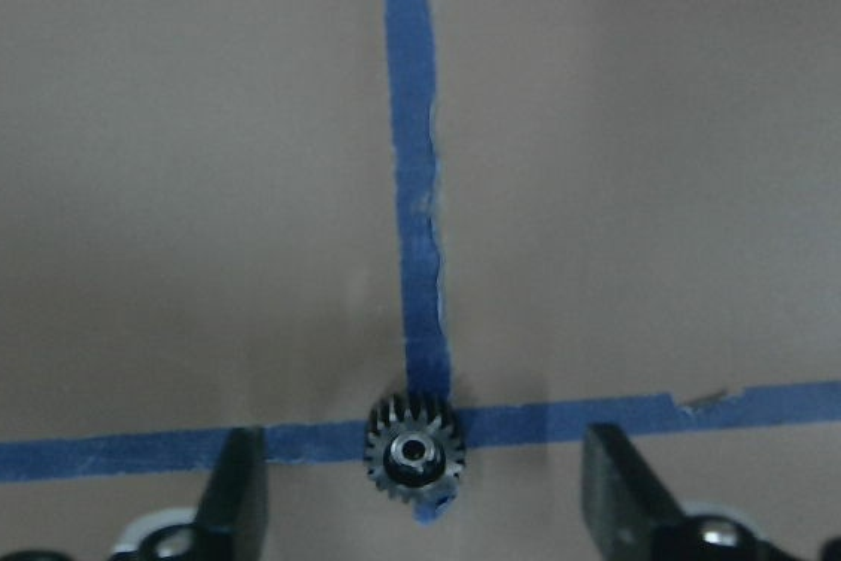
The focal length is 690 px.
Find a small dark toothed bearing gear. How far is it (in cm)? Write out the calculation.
Pixel: (415, 452)
Edges: (410, 501), (420, 395)
Span in the image = sqrt((420 - 410)^2 + (501 - 395)^2) = 106 px
True span ≈ 2.3 cm
Distance = focal length * true span / span in the image = 690 * 2.3 / 106 = 15.0 cm
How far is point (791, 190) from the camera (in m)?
0.147
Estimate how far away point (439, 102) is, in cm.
14.2
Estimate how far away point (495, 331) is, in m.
0.152
